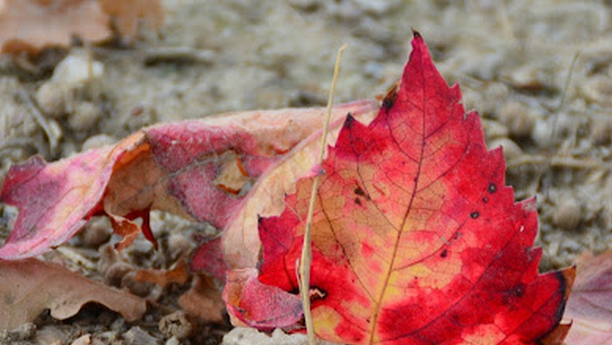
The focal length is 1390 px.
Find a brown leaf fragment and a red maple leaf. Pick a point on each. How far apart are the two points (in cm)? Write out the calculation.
Brown leaf fragment: at (30, 289), depth ≈ 30.2 cm
Red maple leaf: at (412, 237), depth ≈ 27.2 cm
Gap in the image plane ≈ 8.4 cm
Depth gap = 30.2 − 27.2 = 3.0 cm
Distance = √(gap in the image plane² + depth gap²) = √(8.4² + 3.0²) = 8.9 cm
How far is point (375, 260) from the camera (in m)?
0.274
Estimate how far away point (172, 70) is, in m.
0.388
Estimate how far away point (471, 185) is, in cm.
26.8
